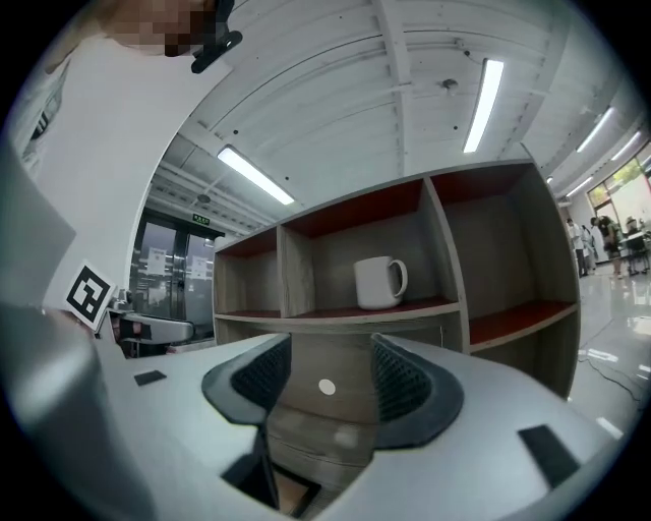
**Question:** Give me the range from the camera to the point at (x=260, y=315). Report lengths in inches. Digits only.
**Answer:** 13.8

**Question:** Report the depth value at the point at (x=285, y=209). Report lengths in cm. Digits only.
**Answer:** 303.5

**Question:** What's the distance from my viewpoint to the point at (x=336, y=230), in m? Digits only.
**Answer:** 0.405

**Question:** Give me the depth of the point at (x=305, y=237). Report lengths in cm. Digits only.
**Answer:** 41.8

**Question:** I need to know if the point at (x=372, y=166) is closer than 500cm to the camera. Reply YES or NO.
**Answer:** YES

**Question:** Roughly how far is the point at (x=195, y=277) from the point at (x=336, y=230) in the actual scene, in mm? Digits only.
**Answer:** 3409

